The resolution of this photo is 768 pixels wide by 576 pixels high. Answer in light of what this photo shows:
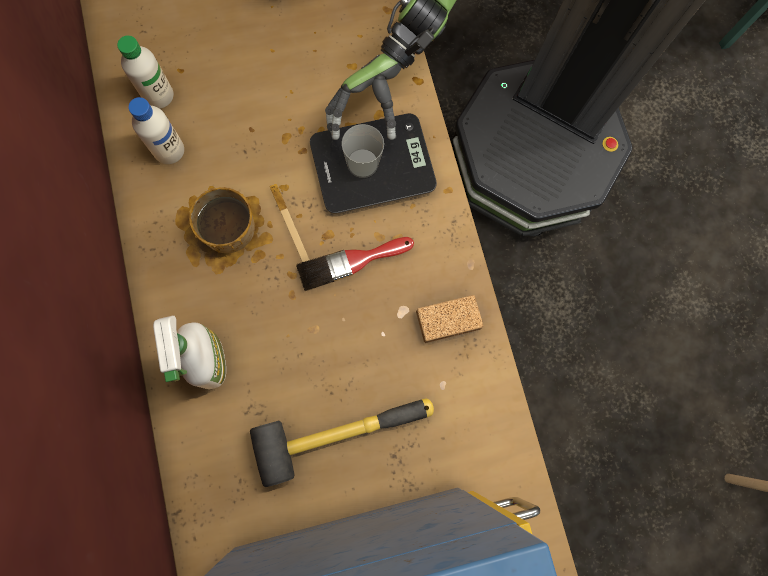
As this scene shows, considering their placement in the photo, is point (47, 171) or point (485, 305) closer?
point (47, 171)

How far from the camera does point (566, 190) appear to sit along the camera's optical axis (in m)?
1.83

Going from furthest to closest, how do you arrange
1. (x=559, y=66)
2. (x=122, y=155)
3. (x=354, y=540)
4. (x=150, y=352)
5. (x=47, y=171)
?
(x=559, y=66)
(x=122, y=155)
(x=150, y=352)
(x=47, y=171)
(x=354, y=540)

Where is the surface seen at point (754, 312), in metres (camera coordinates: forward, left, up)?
(2.031, -1.212, -0.080)

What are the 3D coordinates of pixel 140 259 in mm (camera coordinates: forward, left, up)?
(1156, 453, 53)

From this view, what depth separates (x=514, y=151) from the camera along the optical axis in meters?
1.85

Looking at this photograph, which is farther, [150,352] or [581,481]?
[581,481]

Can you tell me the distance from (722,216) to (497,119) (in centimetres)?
87.6

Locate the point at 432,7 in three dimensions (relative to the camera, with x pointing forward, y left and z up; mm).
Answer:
(1060, -83, 479)

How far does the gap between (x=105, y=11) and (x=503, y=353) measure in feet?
3.44

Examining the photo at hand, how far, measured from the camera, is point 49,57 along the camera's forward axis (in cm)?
102.4

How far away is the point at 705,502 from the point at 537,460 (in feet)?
3.66

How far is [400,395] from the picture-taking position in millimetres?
1119

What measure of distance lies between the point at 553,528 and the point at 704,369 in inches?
46.14

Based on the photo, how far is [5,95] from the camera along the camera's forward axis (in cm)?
82.8

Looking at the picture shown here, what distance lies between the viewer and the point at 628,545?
1.86m

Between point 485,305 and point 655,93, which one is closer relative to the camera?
point 485,305

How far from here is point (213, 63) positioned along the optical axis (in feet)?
4.10

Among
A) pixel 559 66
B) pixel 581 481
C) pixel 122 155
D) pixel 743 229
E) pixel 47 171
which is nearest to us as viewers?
pixel 47 171

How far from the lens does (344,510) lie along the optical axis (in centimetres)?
107.3

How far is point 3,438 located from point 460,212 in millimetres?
835

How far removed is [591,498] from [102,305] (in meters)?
1.53

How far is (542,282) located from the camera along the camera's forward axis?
2.03 meters
